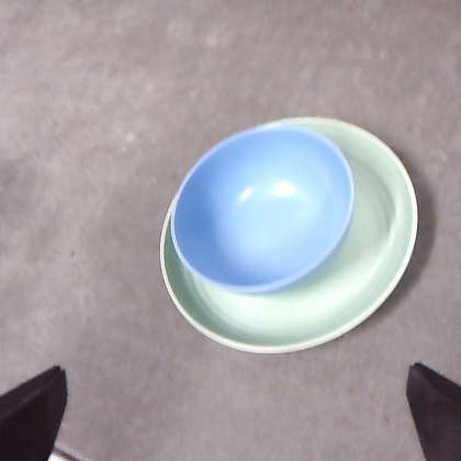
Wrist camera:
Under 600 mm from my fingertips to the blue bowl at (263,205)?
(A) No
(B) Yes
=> B
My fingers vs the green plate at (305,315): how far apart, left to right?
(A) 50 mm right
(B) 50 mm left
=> A
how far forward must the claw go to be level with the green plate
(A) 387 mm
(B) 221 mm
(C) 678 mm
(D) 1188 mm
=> B
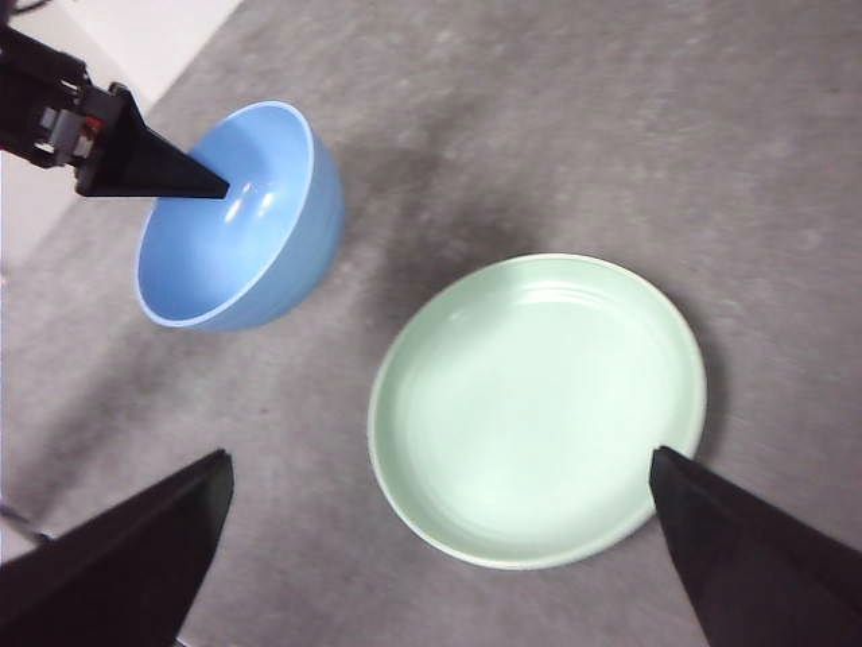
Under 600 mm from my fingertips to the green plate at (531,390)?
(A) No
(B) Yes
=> B
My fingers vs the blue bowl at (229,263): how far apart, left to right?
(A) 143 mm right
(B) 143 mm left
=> B
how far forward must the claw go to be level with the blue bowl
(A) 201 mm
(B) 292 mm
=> B
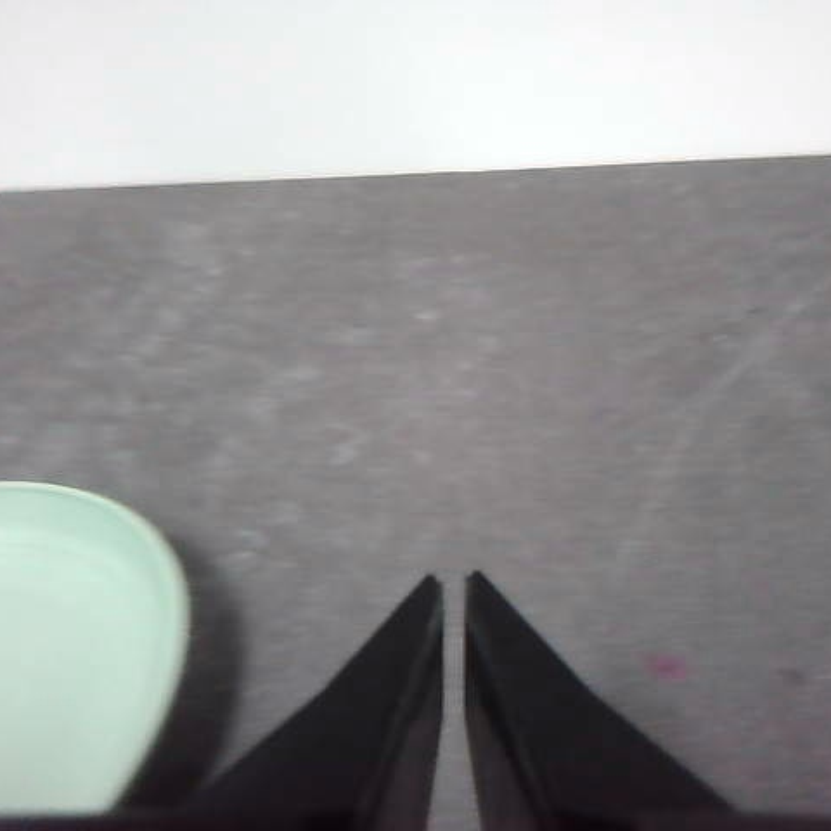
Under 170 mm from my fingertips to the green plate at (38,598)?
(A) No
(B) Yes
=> A
